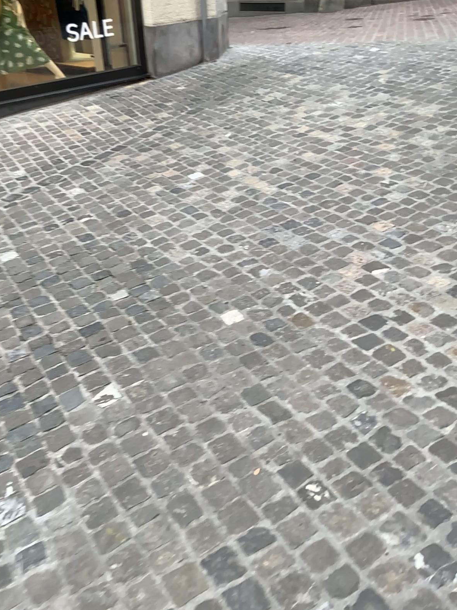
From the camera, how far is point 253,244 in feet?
10.4

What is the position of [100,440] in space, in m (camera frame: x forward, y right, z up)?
(2.08, -0.43, -0.46)

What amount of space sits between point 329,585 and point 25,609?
30.2 inches

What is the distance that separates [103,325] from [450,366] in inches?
56.0

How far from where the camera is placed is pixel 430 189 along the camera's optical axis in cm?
344

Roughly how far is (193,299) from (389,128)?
7.96 ft

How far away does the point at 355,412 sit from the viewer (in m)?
2.04

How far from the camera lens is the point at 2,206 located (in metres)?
4.15

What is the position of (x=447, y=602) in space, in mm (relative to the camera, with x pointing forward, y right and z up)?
(1472, 503, -684)

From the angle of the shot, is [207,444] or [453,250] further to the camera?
[453,250]

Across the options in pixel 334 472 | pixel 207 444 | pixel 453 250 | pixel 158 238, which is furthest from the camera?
pixel 158 238

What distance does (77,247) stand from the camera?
11.3ft

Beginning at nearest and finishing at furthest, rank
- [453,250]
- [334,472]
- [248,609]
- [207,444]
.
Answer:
[248,609] → [334,472] → [207,444] → [453,250]

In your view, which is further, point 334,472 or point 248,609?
point 334,472

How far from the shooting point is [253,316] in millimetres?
2596

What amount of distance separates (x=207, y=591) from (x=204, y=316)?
4.17 feet

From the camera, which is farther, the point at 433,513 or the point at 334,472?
the point at 334,472

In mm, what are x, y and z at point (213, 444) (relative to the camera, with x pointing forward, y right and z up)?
(2000, -49, -444)

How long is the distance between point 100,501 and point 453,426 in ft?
3.58

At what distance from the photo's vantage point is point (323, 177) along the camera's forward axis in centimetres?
380

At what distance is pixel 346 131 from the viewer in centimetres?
447

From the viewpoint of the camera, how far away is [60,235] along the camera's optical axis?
143 inches

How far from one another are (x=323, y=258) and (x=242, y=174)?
4.31ft
